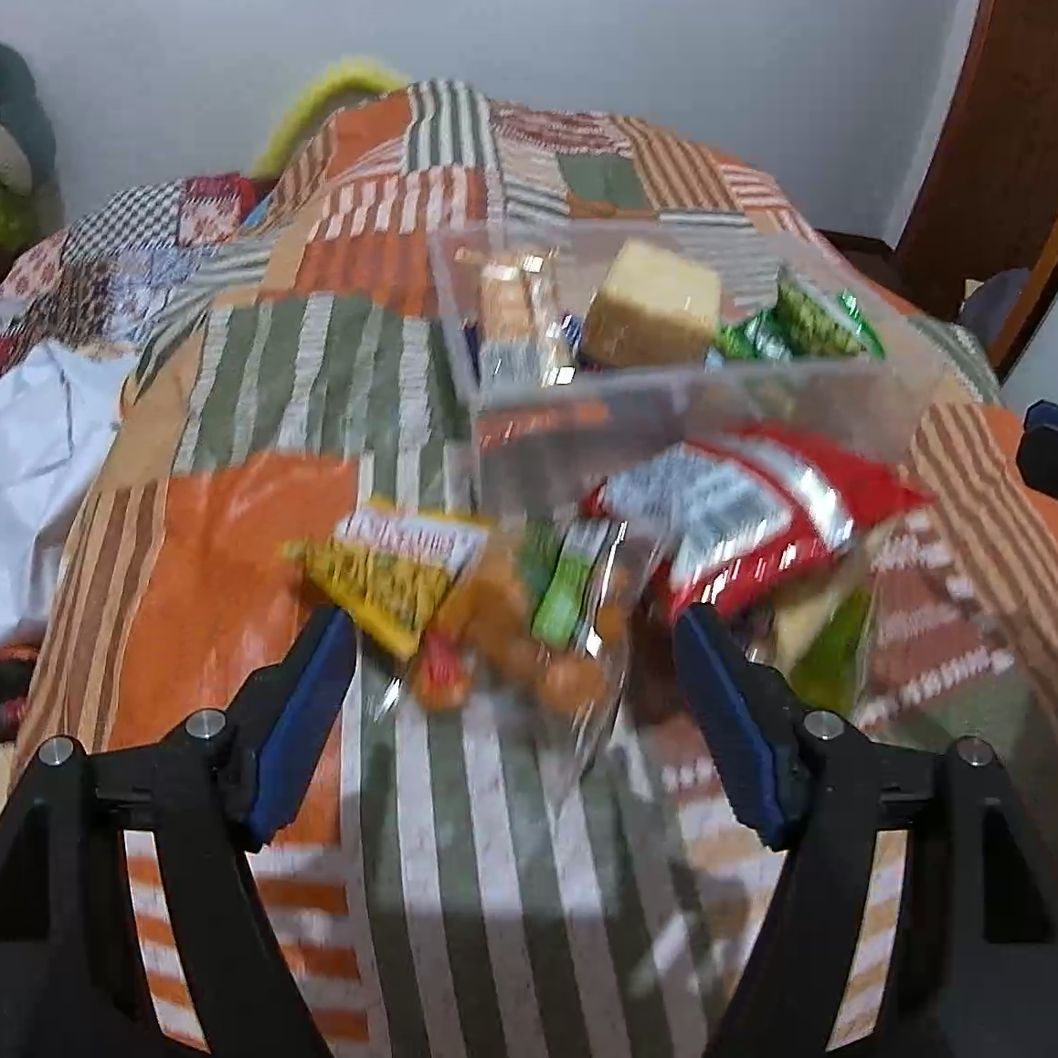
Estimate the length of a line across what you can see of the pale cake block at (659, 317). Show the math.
Real span ≈ 5.3 cm
Edges: (598, 291), (712, 340)
Apparent span = √((712 − 598)² + (340 − 291)²) = 124 px
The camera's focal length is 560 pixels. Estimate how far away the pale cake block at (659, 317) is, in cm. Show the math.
Distance = focal length × real span / apparent span = 560 × 5.3 / 124 = 23.9 cm
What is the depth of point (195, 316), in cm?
33.5
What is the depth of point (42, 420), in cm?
42.8
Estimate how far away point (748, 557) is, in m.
0.140
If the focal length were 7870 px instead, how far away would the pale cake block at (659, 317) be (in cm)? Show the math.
Distance = focal length × real span / apparent span = 7870 × 5.3 / 124 = 336.4 cm
